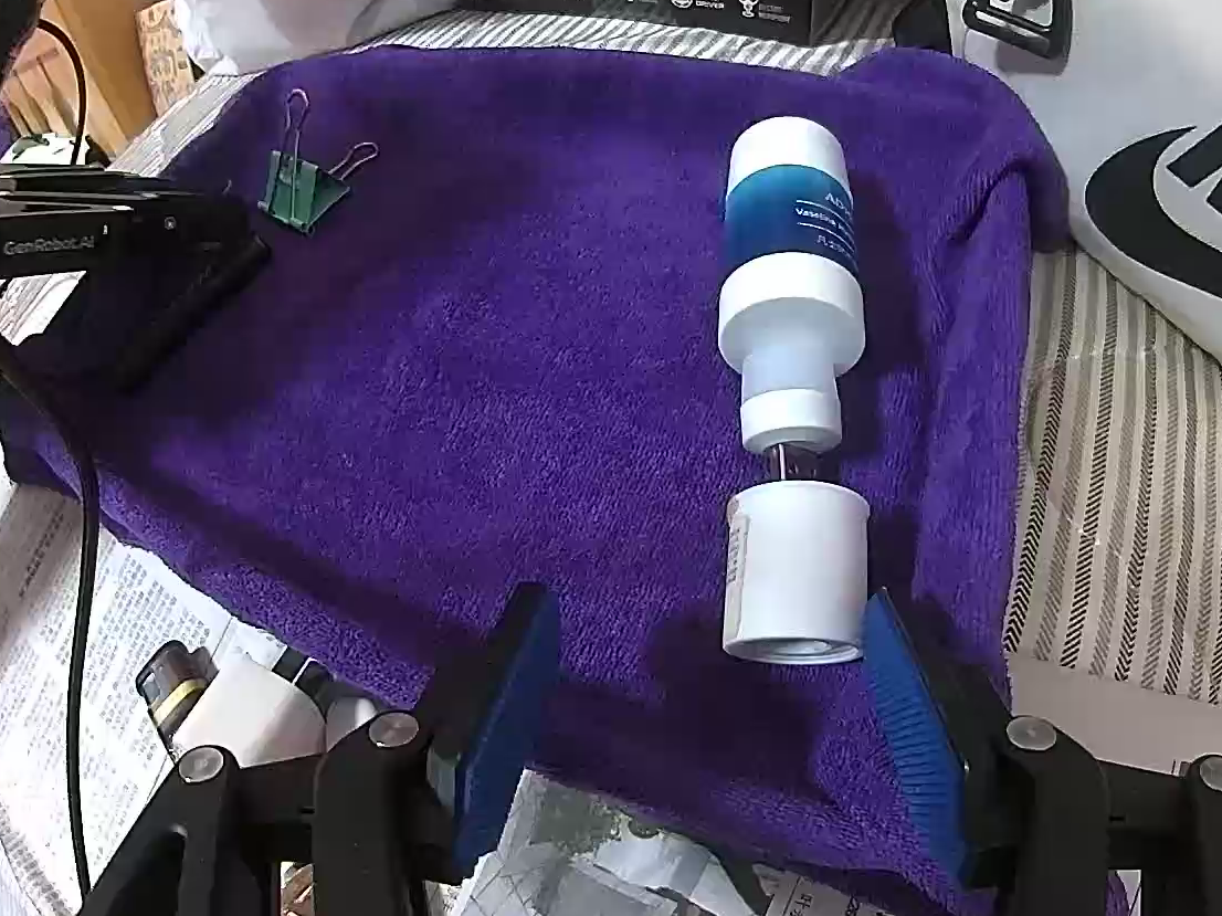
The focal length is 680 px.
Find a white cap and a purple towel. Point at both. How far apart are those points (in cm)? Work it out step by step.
White cap: at (796, 577), depth: about 12.3 cm
Purple towel: at (503, 382), depth: about 18.1 cm
Difference in the image plane: about 8.3 cm
Depth difference = 18.1 - 12.3 = 5.8 cm
Straight-line distance = sqrt(difference in the image plane^2 + depth difference^2) = sqrt(8.3^2 + 5.8^2) = 10.1 cm
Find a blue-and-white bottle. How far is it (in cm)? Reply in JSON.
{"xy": [796, 269], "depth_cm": 15.2}
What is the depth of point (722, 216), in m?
0.211
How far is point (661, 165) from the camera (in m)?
0.224
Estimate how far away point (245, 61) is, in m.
0.316
